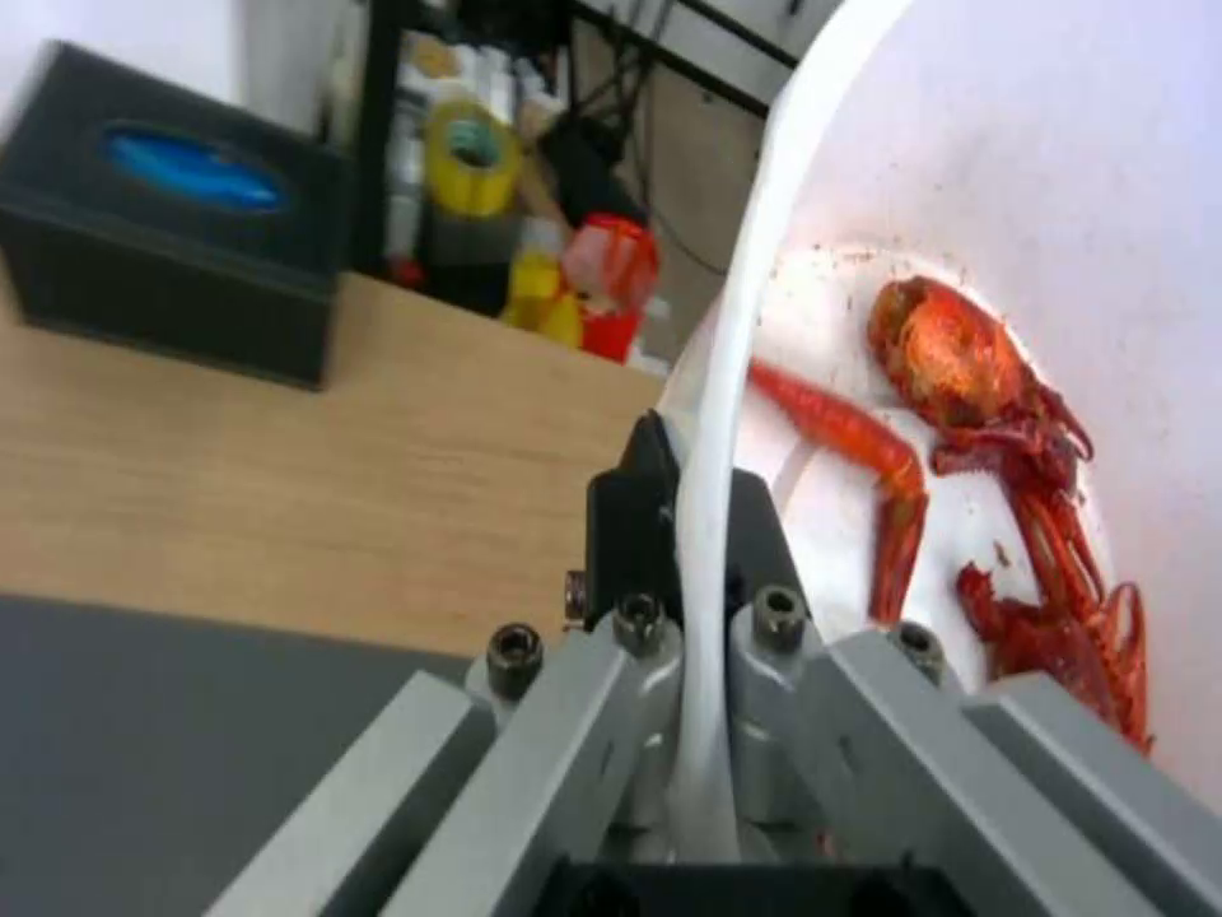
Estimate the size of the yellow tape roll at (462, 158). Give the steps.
Physical size: about 12.5 cm
Edges: (425, 158), (519, 158)
Size in pixels = 519 - 425 = 94 px
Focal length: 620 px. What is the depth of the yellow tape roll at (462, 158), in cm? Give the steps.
Depth = focal length * physical size / size in pixels = 620 * 12.5 / 94 = 82.4 cm
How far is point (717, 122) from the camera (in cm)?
263.8
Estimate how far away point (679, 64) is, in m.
2.695
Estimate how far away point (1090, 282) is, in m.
0.211
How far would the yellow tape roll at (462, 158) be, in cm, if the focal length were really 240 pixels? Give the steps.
Depth = focal length * physical size / size in pixels = 240 * 12.5 / 94 = 31.9 cm
